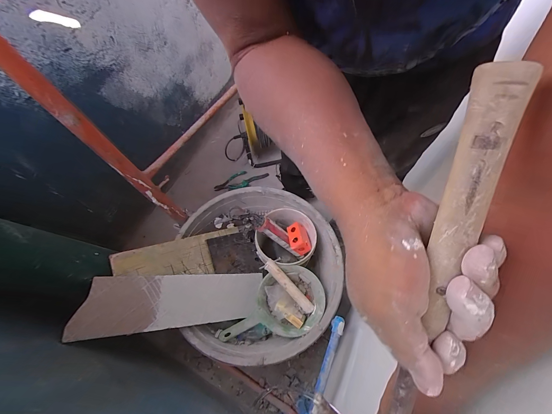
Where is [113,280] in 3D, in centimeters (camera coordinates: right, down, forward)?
(-44.3, 19.9, 67.0)

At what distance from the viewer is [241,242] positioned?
91.2cm

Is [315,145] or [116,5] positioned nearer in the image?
[315,145]

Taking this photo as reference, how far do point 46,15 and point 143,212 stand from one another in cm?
71.3

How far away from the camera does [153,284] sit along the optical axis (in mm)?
714

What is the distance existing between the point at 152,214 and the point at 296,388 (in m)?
0.925

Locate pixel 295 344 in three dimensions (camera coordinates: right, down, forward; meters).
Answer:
(0.055, 0.396, 0.710)

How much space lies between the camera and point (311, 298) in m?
0.822

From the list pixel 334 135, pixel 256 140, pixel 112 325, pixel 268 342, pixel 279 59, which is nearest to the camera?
pixel 334 135

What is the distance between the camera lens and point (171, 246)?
0.797 m

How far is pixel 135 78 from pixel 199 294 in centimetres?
72.5

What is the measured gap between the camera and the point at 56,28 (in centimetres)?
58.5

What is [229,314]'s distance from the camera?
2.644 ft

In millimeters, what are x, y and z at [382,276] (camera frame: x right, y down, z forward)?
(60, 39, 137)

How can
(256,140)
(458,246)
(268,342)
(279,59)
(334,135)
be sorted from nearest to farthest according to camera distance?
1. (458,246)
2. (334,135)
3. (279,59)
4. (268,342)
5. (256,140)

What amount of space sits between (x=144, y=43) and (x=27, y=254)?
67.9 centimetres

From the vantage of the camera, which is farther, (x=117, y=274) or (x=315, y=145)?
(x=117, y=274)

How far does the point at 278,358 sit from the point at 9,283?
643 millimetres

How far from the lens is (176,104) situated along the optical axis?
998 millimetres

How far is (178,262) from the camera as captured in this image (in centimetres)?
78.5

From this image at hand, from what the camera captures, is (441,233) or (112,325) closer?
(441,233)

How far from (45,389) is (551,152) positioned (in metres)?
0.702

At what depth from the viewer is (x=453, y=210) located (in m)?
0.136
